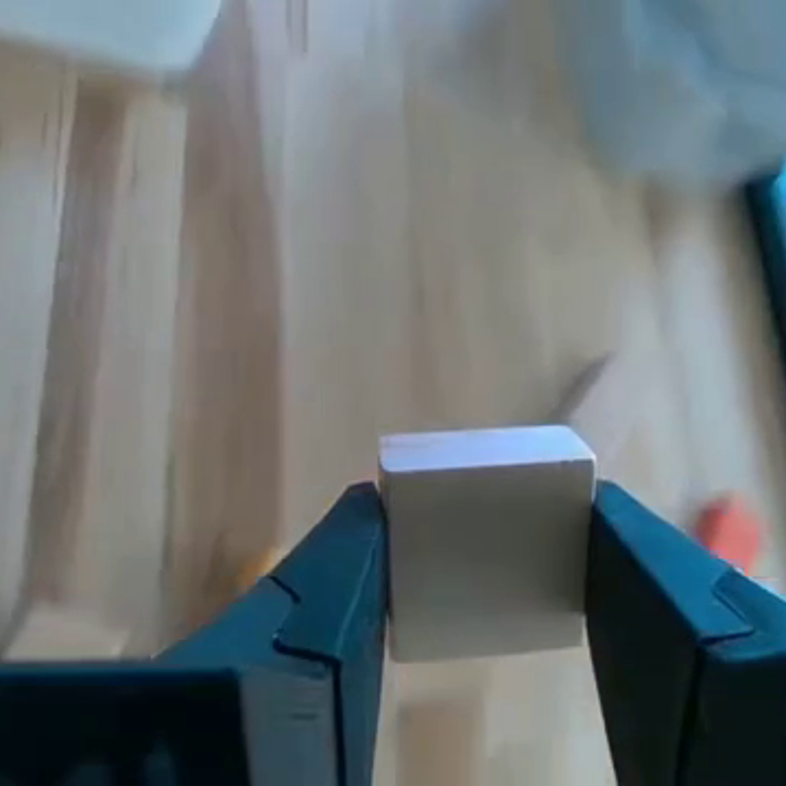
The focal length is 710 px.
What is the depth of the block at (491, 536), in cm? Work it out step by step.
Physical size: about 3.4 cm
Opposite edges: (485, 432), (498, 654)
Size in pixels = sqrt((498 - 485)^2 + (654 - 432)^2) = 222 px
Depth = focal length * physical size / size in pixels = 710 * 3.4 / 222 = 10.9 cm
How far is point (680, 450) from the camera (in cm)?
38.9
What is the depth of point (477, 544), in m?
0.102
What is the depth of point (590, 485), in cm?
10.2
